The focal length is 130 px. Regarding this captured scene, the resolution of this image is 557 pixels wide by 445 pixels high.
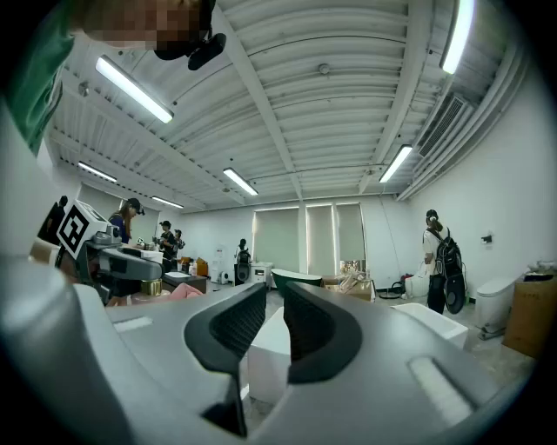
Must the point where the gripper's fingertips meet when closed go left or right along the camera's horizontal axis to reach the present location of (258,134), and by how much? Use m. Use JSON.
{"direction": "left", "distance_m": 0.262}

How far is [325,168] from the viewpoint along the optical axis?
8.636 ft

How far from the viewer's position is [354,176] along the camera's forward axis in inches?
117.72

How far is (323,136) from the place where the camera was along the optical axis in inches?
75.33

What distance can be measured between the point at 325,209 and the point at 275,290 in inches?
113.68

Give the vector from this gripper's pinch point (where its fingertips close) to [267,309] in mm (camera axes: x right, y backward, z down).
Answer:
(-151, -2267, 1847)

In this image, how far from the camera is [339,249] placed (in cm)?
350.4

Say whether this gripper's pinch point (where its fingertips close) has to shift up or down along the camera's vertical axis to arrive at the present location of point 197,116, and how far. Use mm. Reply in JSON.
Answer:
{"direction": "up", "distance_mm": 1553}

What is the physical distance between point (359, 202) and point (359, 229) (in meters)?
0.83

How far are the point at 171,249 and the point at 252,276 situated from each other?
7.644ft

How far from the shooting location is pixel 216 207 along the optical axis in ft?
16.25

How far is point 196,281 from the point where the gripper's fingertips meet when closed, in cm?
202.0

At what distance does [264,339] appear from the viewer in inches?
28.93

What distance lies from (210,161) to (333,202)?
11.761ft

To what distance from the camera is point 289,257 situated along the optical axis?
3870 millimetres

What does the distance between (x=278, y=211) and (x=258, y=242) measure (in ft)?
4.04

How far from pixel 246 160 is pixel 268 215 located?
218.9 cm

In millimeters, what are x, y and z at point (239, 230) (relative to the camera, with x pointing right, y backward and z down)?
(-1251, -4522, 465)

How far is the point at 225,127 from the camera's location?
69.31 inches

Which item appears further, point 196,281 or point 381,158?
point 381,158

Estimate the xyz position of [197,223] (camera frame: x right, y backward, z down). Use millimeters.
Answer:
(-3314, -5167, 268)

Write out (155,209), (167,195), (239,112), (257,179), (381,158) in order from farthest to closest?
(155,209) > (167,195) > (257,179) > (381,158) > (239,112)

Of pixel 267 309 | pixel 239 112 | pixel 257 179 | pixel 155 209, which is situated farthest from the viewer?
pixel 155 209

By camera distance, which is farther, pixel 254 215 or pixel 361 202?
pixel 254 215

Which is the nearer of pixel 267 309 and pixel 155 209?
pixel 267 309

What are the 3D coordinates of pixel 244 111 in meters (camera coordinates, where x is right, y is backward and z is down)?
(-0.434, -1.516, -1.479)

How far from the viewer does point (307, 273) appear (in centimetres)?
358.5
